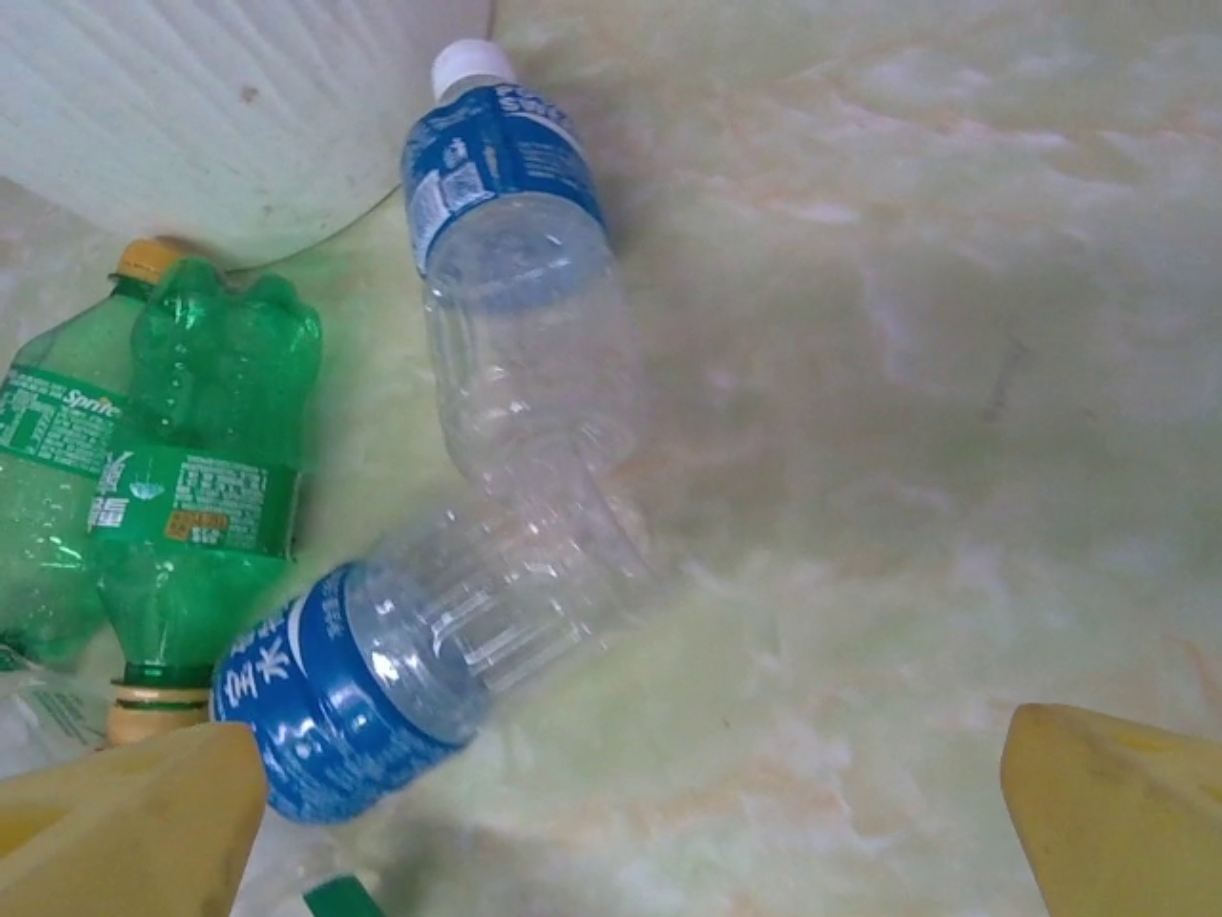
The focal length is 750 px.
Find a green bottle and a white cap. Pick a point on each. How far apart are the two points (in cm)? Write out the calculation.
Green bottle: at (62, 402), depth ≈ 25.6 cm
White cap: at (464, 58), depth ≈ 26.2 cm
Gap across the image ≈ 18.5 cm
Depth gap = 26.2 - 25.6 = 0.6 cm
Straight-line distance = √(gap across the image² + depth gap²) = √(18.5² + 0.6²) = 18.5 cm
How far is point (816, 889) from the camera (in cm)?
19.8
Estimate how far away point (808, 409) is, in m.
0.237
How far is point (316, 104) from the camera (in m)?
0.263
